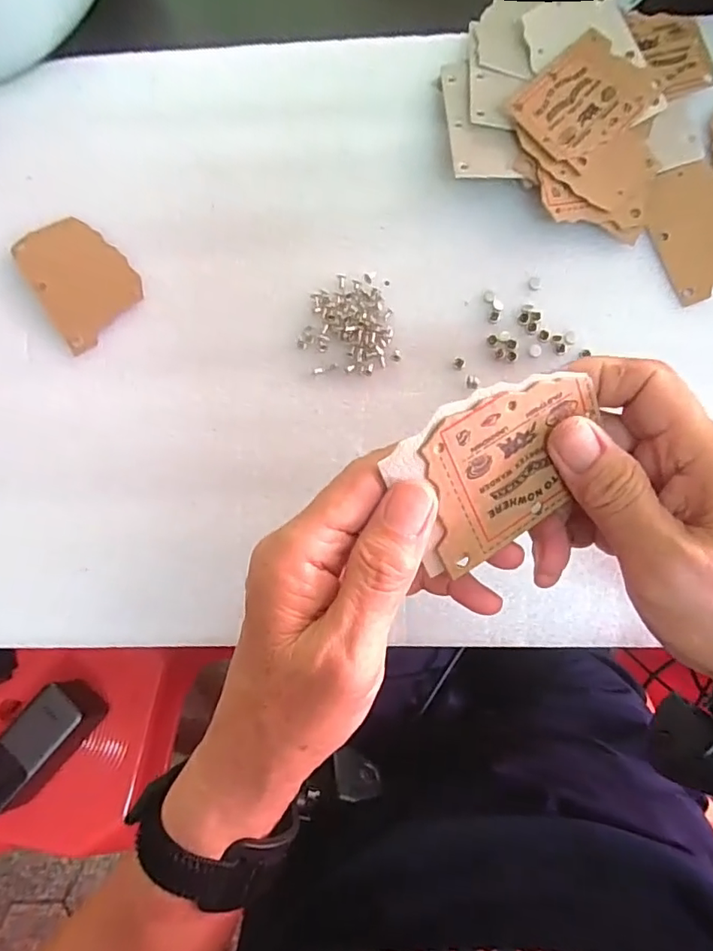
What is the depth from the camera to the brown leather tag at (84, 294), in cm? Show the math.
Edges: (19, 239), (96, 344)
Real size across the view ≈ 7.6 cm
Size in the image = √((96 - 19)² + (344 - 239)²) = 130 px
Focal length ≈ 540 px
Distance from the camera = focal length · real size / size in the image = 540 · 7.6 / 130 = 31.6 cm
